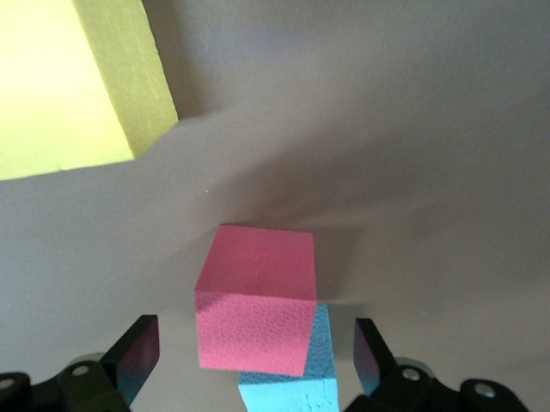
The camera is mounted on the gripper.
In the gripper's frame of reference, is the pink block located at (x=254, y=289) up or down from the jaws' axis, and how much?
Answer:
Nudge it 0.023 m up.
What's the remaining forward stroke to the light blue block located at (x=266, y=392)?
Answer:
Estimated 0.032 m.
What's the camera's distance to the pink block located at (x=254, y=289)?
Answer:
That's 0.164 m.
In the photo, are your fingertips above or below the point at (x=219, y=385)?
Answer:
The fingertips appear above the point at (x=219, y=385) in the photo.
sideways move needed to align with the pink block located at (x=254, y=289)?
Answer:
Estimate: 0.001 m to the left.
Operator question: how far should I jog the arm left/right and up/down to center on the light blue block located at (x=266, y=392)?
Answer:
0.004 m to the right and 0.052 m down, then it's aligned.
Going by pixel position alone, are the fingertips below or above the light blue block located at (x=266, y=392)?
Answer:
In the picture, the fingertips are above the light blue block located at (x=266, y=392).
